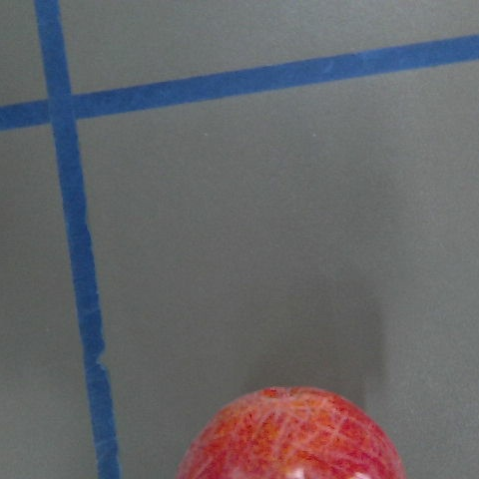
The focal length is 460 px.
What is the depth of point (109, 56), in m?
0.188
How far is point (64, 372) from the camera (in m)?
0.190
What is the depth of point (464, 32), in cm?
18.4
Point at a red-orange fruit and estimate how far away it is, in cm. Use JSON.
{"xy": [289, 434], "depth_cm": 13.8}
